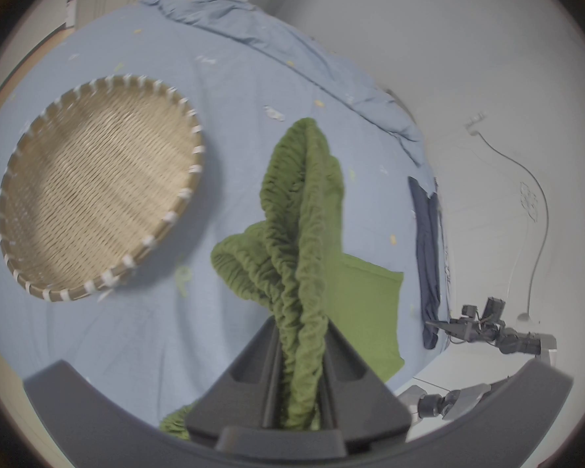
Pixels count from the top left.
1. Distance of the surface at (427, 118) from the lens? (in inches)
The surface at (427, 118) sits about 41.9 inches away.
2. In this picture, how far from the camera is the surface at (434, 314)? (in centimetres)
Approximately 48.6 centimetres.
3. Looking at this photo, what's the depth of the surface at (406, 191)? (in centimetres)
The depth is 58.4 centimetres.
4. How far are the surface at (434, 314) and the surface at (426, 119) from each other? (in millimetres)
They're about 1598 millimetres apart.
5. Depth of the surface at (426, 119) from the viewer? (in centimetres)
Looks like 107.6 centimetres.
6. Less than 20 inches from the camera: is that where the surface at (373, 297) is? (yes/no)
yes
